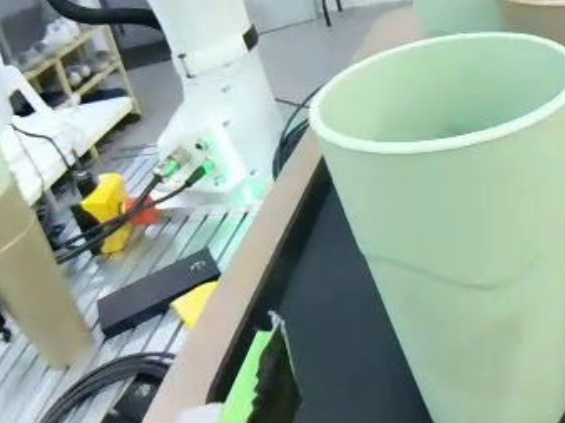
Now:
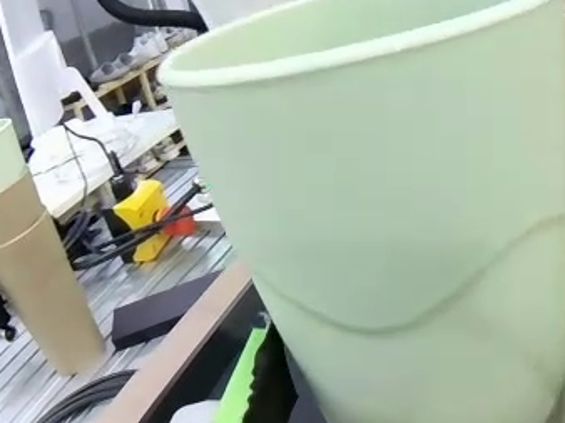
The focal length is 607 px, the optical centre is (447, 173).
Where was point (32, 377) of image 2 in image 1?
[25, 375]
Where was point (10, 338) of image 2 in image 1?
[6, 340]
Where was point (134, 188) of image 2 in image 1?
[97, 182]
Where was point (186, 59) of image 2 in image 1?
[319, 115]
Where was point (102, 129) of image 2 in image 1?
[47, 125]
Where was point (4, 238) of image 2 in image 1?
out of view
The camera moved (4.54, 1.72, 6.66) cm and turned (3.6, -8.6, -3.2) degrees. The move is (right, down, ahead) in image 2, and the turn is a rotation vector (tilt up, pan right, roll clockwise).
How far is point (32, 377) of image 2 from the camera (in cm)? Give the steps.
Match in image 1: (25, 375)
Lens distortion: too large to triangulate
Estimated depth ~ 50.5 cm
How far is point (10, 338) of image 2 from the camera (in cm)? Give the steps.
Match in image 1: (6, 340)
Lens distortion: too large to triangulate
Estimated depth ~ 45.5 cm
